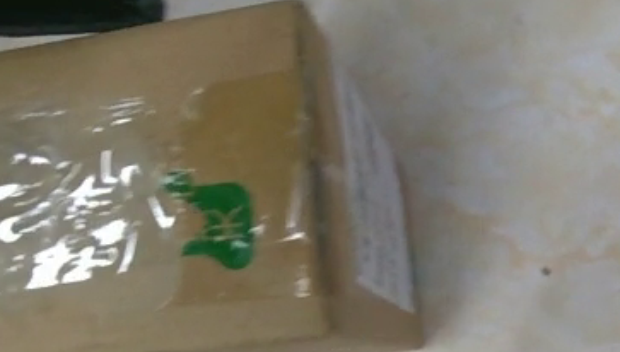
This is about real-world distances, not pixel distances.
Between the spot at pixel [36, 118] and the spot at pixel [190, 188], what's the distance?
0.052 meters
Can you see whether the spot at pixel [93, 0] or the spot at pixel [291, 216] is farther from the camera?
the spot at pixel [93, 0]
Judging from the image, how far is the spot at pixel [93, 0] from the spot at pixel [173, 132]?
0.082 meters
